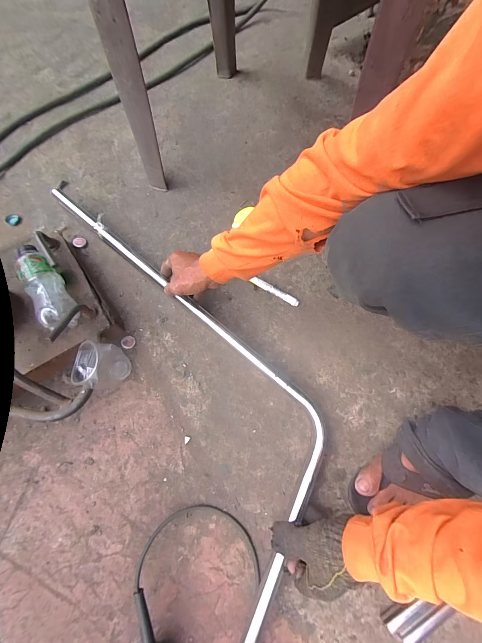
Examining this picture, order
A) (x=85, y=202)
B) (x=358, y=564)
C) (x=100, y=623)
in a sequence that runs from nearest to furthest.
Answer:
(x=358, y=564) < (x=100, y=623) < (x=85, y=202)

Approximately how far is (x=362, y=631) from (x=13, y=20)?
5.261ft

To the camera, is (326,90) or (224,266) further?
(326,90)

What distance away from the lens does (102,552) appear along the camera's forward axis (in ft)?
1.421

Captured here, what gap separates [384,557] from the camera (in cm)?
29.3

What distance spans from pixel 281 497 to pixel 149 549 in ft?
0.714

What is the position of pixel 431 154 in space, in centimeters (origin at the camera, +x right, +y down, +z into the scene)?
(14.1, -12.4, 21.1)

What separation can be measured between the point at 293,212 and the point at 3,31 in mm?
1137

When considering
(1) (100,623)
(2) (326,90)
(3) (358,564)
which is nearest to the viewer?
(3) (358,564)

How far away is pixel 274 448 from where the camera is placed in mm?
480

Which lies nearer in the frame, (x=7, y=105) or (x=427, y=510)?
(x=427, y=510)

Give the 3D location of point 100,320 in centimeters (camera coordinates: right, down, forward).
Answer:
(-24.0, -0.1, 48.6)

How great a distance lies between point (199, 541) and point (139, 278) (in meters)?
0.468

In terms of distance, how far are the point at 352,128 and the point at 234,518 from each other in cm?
54.0

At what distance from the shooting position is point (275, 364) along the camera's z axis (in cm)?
52.6

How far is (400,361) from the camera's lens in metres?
0.527

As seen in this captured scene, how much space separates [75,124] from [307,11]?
0.829 m

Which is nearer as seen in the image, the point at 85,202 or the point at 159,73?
the point at 85,202

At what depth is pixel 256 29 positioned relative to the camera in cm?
79.9

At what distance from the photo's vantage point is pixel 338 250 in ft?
0.883

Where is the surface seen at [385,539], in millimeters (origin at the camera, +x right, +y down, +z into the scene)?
(153, 232, 302)

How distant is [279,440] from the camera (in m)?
0.484

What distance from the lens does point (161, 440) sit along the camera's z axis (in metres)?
0.489
